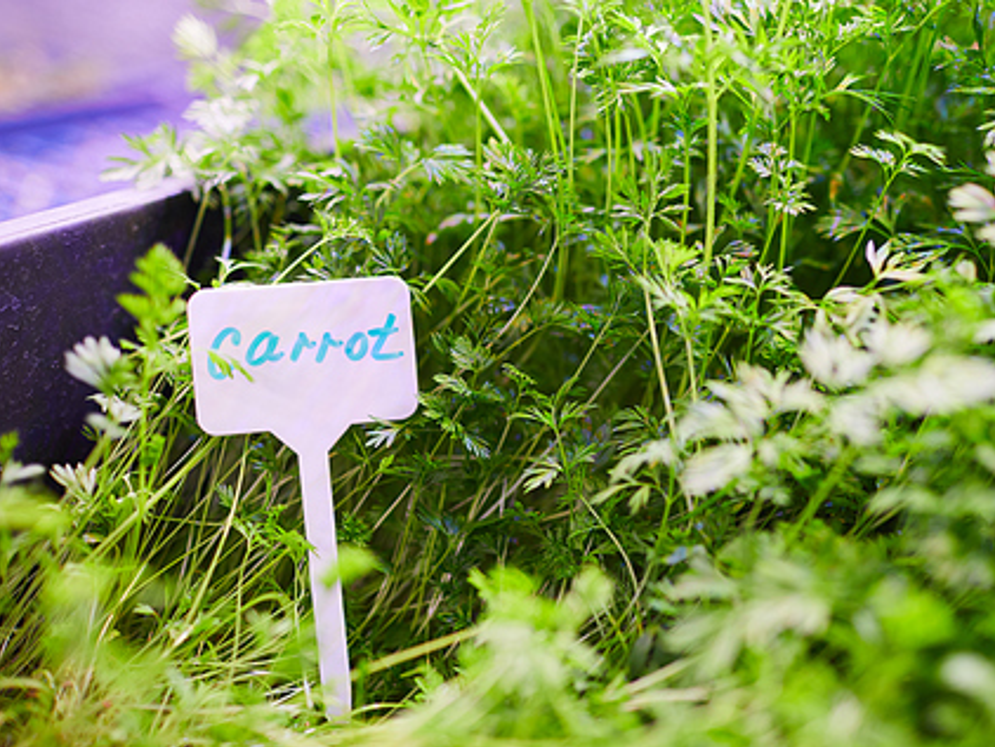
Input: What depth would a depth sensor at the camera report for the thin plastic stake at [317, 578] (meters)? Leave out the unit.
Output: 0.250
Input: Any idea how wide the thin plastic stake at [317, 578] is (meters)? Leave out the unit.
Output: 0.009
